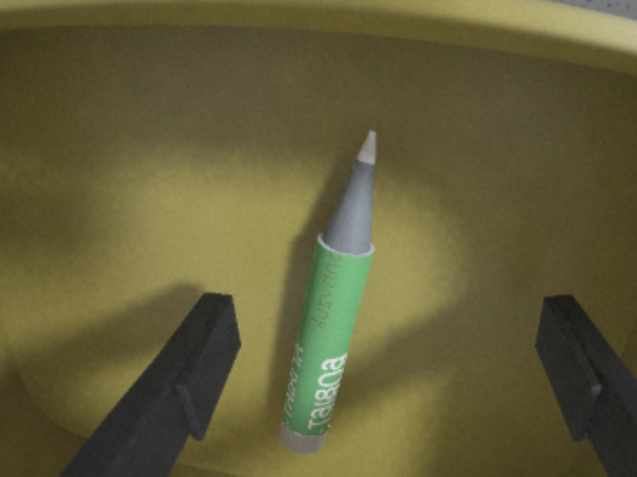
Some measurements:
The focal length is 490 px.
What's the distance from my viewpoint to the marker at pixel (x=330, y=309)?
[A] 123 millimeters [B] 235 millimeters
[A] 123 millimeters
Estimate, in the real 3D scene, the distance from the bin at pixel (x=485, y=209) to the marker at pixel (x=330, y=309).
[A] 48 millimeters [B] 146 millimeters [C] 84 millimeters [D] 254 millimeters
[A] 48 millimeters
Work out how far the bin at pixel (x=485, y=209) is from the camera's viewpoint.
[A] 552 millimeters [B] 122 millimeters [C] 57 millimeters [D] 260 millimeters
[B] 122 millimeters
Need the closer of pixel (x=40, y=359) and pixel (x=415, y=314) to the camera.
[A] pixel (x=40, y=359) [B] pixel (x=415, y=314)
[B] pixel (x=415, y=314)
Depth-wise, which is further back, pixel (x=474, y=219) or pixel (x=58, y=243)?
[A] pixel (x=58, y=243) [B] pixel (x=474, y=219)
[A] pixel (x=58, y=243)
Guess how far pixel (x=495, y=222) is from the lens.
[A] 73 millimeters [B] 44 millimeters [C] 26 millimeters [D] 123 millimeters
[D] 123 millimeters
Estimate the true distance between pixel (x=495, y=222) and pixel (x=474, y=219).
6 millimeters.
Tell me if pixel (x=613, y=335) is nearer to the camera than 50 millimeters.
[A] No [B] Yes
[A] No
